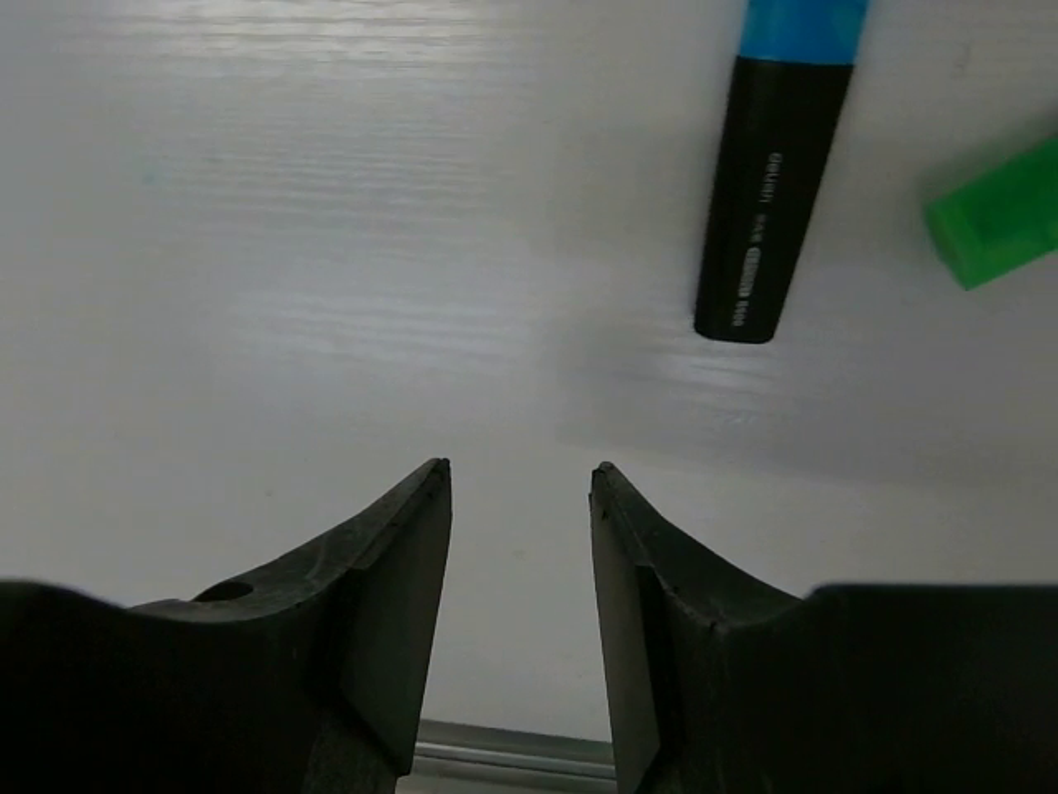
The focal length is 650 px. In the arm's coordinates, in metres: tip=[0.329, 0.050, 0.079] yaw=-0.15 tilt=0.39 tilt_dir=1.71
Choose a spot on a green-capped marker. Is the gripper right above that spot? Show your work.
Green-capped marker: at (997, 224)
Where the gripper would land: (550, 354)
Offset right in the image ≈ 0.113 m
Offset up in the image ≈ 0.047 m
Image right, in the arm's axes = (cos(yaw), sin(yaw)) = (cos(-0.15), sin(-0.15)) = (0.989, -0.149)
Image up, in the arm's axes = (-sin(yaw), cos(yaw)) = (0.149, 0.989)
Move = offset right × image right + offset up × image up = 0.113 × (0.989, -0.149) + 0.047 × (0.149, 0.989) = (0.119, 0.030) m
Target = tip + move = (0.329, 0.050) + (0.119, 0.030) = (0.448, 0.080) m
Distance to move = √(0.119² + 0.030²) = 0.123 m
Lined up (within 0.02 m)? 0.123 ≥ 0.02, so no
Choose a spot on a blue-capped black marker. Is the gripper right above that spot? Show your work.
Blue-capped black marker: at (795, 58)
Where the gripper would land: (550, 354)
Offset right in the image ≈ 0.058 m
Offset up in the image ≈ 0.085 m
Image right, in the arm's axes = (cos(yaw), sin(yaw)) = (cos(-0.15), sin(-0.15)) = (0.989, -0.149)
Image up, in the arm's axes = (-sin(yaw), cos(yaw)) = (0.149, 0.989)
Move = offset right × image right + offset up × image up = 0.058 × (0.989, -0.149) + 0.085 × (0.149, 0.989) = (0.070, 0.075) m
Target = tip + move = (0.329, 0.050) + (0.070, 0.075) = (0.399, 0.125) m
Distance to move = √(0.070² + 0.075²) = 0.103 m
Lined up (within 0.02 m)? 0.103 ≥ 0.02, so no
